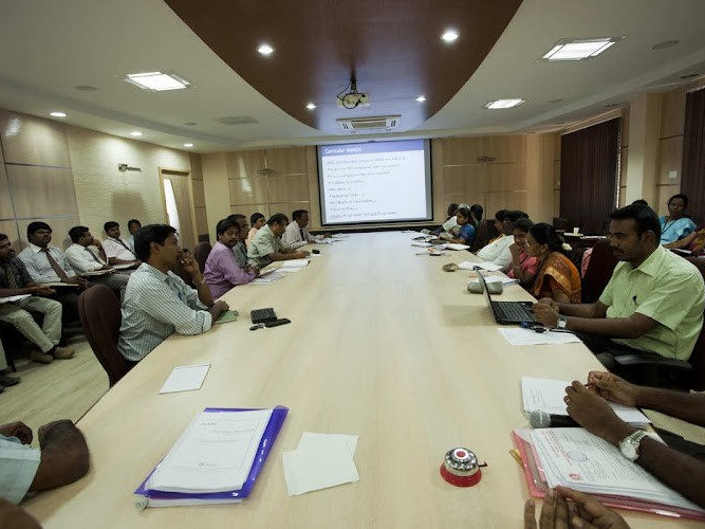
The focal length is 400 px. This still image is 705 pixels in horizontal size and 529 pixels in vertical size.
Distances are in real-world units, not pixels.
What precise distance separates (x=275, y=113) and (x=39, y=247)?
3505mm

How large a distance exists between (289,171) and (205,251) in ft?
18.5

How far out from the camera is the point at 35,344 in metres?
4.05

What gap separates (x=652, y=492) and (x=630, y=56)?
4.85 meters

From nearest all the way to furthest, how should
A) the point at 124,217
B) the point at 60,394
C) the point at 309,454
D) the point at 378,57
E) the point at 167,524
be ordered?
the point at 167,524
the point at 309,454
the point at 60,394
the point at 378,57
the point at 124,217

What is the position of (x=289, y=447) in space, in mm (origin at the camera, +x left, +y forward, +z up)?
(170, 1087, -493)

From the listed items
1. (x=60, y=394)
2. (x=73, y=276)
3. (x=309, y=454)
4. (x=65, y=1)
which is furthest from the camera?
(x=73, y=276)

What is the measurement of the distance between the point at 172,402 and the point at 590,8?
3.76 metres

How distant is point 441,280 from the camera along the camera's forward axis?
119 inches

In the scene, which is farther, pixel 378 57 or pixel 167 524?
pixel 378 57

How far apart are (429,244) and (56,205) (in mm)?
4987

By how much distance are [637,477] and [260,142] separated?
901 cm

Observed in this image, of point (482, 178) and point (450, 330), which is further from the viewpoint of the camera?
point (482, 178)

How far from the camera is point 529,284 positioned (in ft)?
9.93

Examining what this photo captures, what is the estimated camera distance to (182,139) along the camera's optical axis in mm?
7405

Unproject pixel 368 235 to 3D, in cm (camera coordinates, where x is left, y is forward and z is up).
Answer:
(-29, 711, 52)

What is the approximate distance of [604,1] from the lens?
112 inches

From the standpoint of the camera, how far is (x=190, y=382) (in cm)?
151

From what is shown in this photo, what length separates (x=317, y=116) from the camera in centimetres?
658

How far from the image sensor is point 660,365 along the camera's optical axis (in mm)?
1612

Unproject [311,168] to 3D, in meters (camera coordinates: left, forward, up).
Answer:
(0.97, 9.58, 2.29)

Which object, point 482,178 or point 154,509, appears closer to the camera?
point 154,509

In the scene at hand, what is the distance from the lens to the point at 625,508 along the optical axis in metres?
0.81
